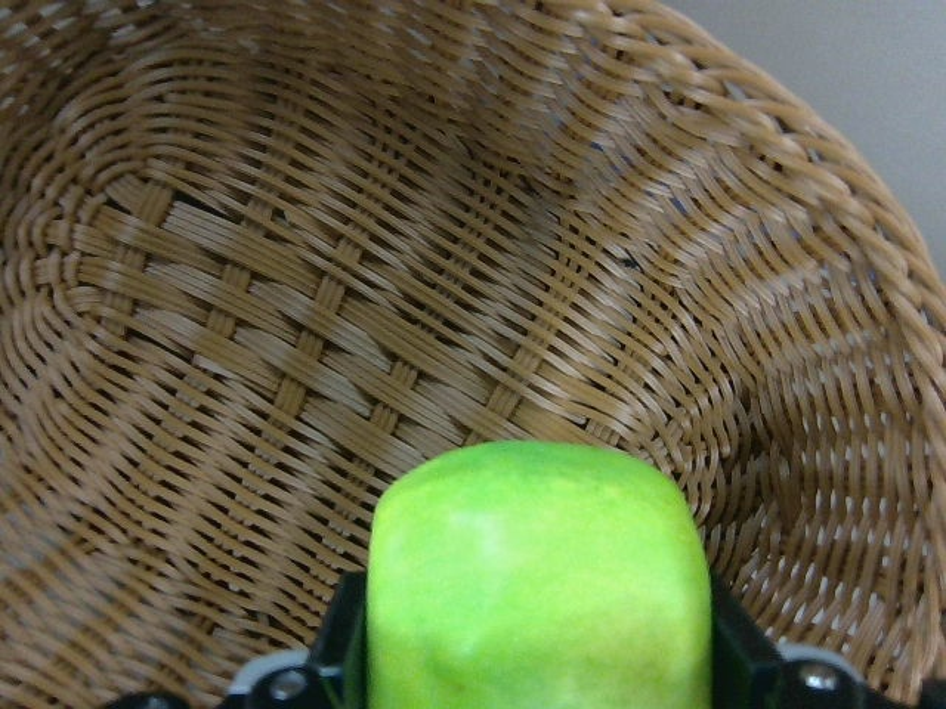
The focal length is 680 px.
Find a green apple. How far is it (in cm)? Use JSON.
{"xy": [540, 575], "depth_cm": 11.5}
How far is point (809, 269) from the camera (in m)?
0.189
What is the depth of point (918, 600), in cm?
17.7
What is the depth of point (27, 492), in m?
0.217
